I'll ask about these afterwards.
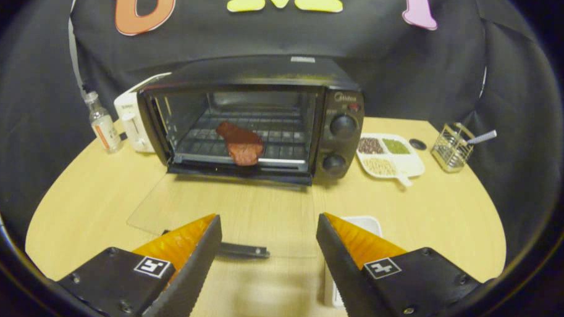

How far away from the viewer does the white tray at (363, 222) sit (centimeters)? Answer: 24.5
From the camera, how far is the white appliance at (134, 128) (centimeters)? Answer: 35.5
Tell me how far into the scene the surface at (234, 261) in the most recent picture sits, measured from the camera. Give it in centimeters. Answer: 23.3
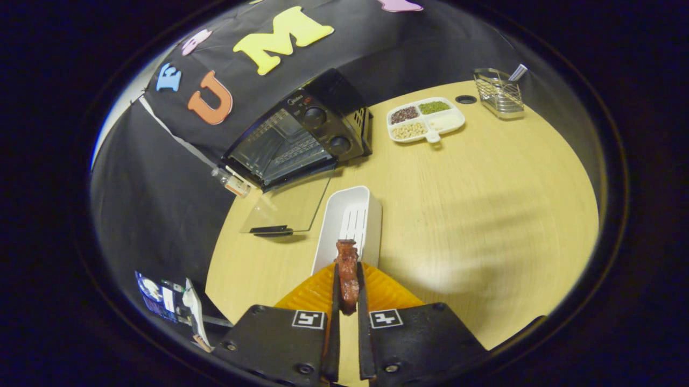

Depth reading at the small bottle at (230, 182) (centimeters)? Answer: 58.7
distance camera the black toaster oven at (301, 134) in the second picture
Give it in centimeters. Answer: 52.8
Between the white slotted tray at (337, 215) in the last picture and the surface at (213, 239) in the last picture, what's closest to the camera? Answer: white slotted tray at (337, 215) in the last picture
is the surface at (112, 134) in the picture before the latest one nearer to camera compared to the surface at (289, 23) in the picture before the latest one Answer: yes
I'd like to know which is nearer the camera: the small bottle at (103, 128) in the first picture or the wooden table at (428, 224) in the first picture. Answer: wooden table
